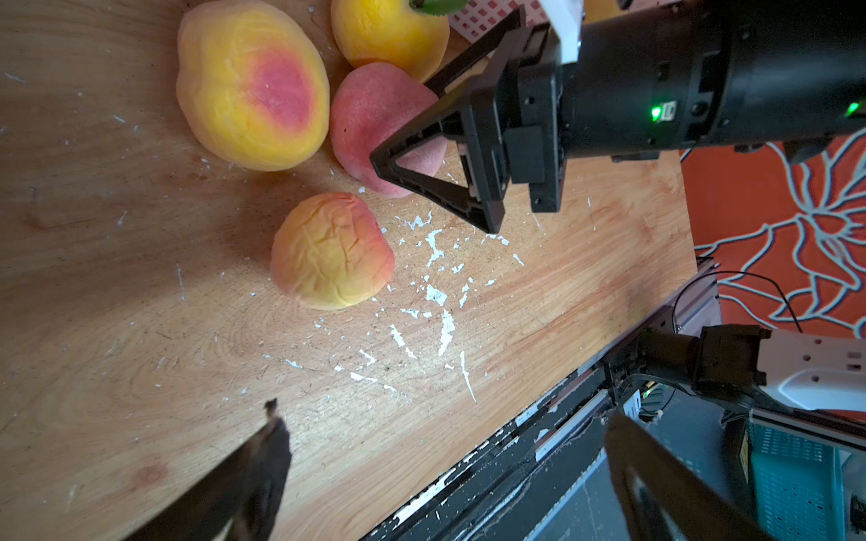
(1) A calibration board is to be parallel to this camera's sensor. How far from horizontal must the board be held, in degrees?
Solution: 30°
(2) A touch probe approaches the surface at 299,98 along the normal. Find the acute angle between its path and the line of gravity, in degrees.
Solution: 29°
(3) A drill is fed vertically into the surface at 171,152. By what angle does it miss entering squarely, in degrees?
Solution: 0°
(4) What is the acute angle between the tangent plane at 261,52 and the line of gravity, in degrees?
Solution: 82°
